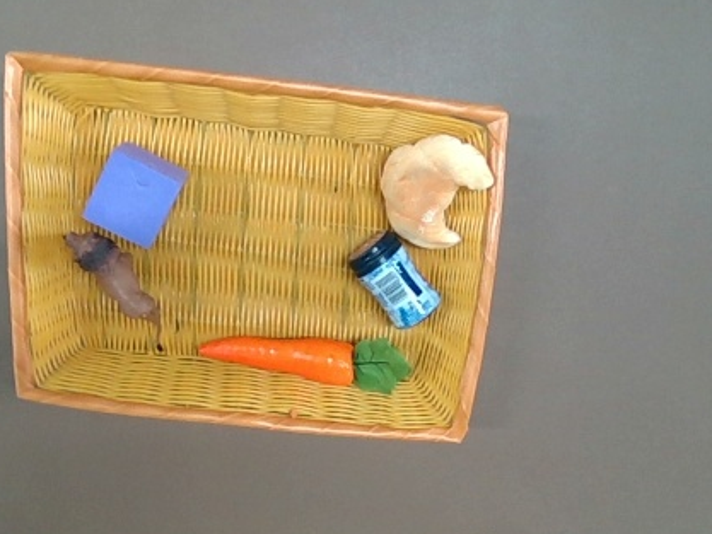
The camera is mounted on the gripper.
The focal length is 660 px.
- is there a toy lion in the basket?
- yes, there's a small brown toy lion in it.
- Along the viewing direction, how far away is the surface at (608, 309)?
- roughly 25.0 in
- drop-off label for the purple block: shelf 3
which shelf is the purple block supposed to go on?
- shelf 3
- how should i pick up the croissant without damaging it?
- grip it gently around the thick middle part and avoid squeezing the tips.
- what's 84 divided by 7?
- it's 12
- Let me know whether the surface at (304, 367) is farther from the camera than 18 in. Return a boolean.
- true
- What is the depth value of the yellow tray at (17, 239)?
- roughly 20.2 in
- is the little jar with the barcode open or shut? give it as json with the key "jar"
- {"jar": "shut"}
